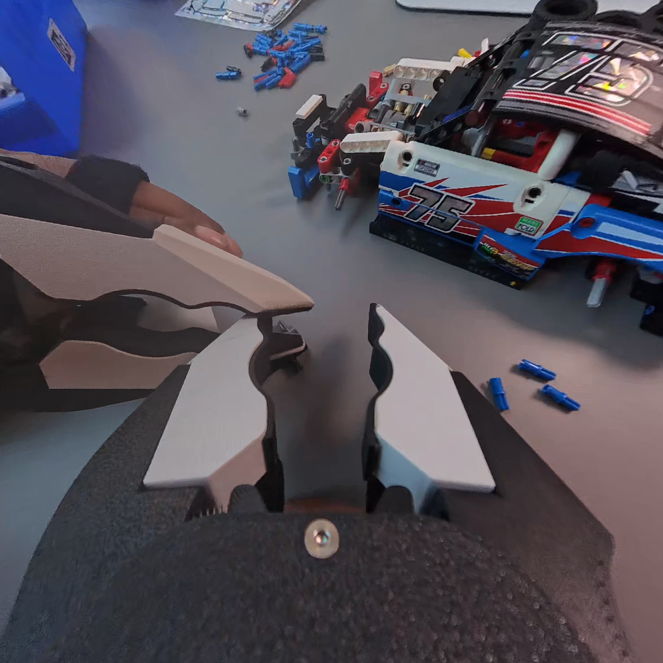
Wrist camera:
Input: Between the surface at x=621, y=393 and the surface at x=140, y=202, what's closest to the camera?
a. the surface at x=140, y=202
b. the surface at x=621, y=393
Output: a
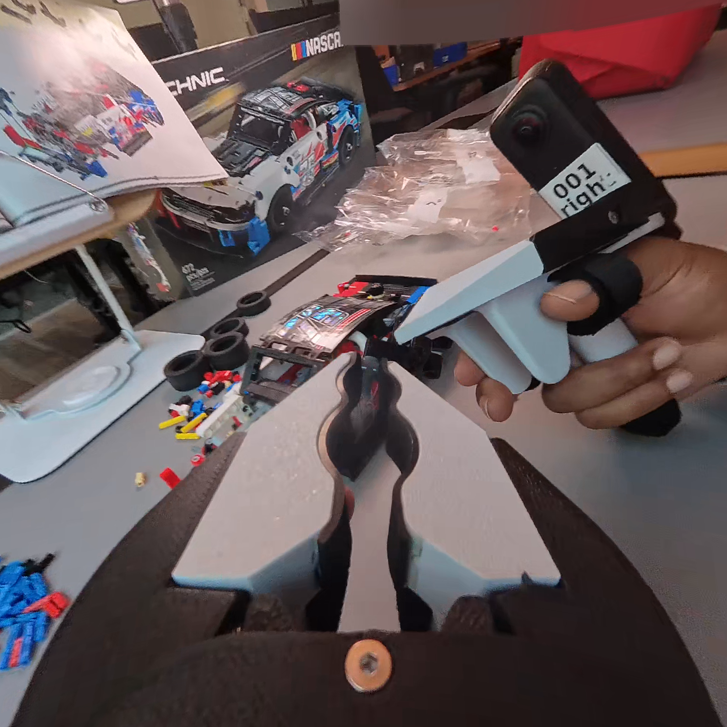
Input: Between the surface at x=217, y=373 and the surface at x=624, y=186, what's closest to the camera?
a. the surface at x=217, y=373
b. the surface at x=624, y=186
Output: b
